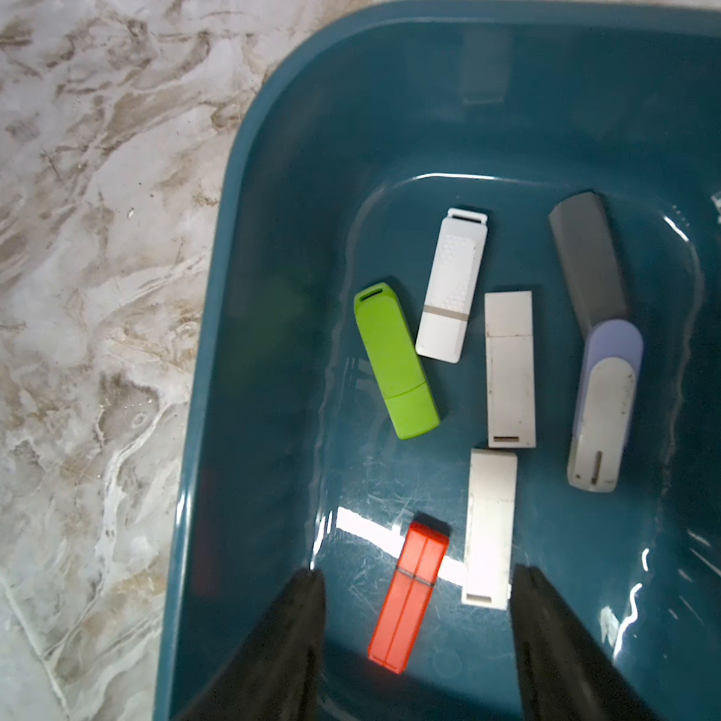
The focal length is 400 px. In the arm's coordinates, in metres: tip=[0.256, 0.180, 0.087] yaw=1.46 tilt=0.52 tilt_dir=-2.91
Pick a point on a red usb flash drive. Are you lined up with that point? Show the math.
Red usb flash drive: pixel (426, 544)
Spot straight below the gripper: (454, 496)
Error right in the image ≈ -0.011 m
Error up in the image ≈ -0.016 m
Image right, in the arm's axes = (cos(yaw), sin(yaw)) = (cos(1.46), sin(1.46)) = (0.111, 0.994)
Image up, in the arm's axes = (-sin(yaw), cos(yaw)) = (-0.994, 0.111)
Move = error right × image right + error up × image up = -0.011 × (0.111, 0.994) + (-0.016) × (-0.994, 0.111) = (0.015, -0.013) m
Target = tip + move = (0.256, 0.180) + (0.015, -0.013) = (0.271, 0.167) m
Length of the move = √(0.015² + (-0.013)²) = 0.01985 m
Lined up (within 0.02 m)? 0.01985 < 0.02, so yes
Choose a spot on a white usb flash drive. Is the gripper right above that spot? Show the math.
White usb flash drive: pixel (462, 236)
Spot straight below the gripper: (454, 496)
Error right in the image ≈ 0.002 m
Error up in the image ≈ 0.096 m
Image right, in the arm's axes = (cos(yaw), sin(yaw)) = (cos(1.46), sin(1.46)) = (0.111, 0.994)
Image up, in the arm's axes = (-sin(yaw), cos(yaw)) = (-0.994, 0.111)
Move = error right × image right + error up × image up = 0.002 × (0.111, 0.994) + 0.096 × (-0.994, 0.111) = (-0.095, 0.013) m
Target = tip + move = (0.256, 0.180) + (-0.095, 0.013) = (0.161, 0.193) m
Length of the move = √((-0.095)² + 0.013²) = 0.096 m
Lined up (within 0.02 m)? 0.096 ≥ 0.02, so no
